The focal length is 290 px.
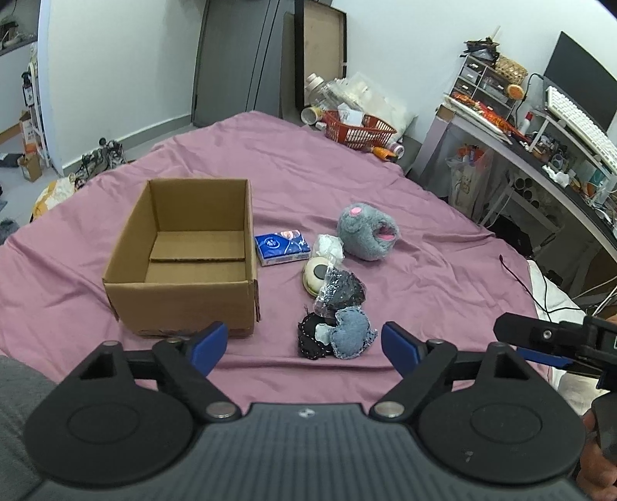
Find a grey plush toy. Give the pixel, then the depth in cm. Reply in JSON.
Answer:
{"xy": [366, 230], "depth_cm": 38.5}

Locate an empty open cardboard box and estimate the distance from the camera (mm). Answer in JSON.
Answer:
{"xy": [185, 254], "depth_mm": 370}

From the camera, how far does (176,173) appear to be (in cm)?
48.6

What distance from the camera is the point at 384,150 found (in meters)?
0.747

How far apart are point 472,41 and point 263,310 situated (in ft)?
3.380

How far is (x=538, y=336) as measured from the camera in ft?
0.366

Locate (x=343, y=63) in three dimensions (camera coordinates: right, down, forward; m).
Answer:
(0.153, -0.789, 0.968)

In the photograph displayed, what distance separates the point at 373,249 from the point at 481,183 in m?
0.702

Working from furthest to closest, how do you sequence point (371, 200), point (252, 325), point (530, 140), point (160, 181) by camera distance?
point (530, 140), point (371, 200), point (160, 181), point (252, 325)

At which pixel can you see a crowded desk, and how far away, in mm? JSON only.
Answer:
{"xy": [540, 154], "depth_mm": 627}

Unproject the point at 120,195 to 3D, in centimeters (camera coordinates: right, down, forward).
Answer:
(-32.3, -10.7, 41.7)

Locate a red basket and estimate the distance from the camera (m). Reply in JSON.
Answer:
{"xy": [359, 131], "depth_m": 0.706}

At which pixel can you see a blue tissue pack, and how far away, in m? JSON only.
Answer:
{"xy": [282, 249], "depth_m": 0.385}

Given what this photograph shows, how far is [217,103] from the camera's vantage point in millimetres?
1406

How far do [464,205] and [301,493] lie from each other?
3.396 feet

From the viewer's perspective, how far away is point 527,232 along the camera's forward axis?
92.4cm

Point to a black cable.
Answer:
(527, 290)

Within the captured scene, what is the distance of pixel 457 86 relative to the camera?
0.702 m

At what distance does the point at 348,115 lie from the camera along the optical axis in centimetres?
74.1

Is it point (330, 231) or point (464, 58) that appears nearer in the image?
point (330, 231)

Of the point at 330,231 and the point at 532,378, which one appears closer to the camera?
the point at 532,378

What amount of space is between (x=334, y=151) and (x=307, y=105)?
1.023 feet

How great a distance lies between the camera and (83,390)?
53 mm
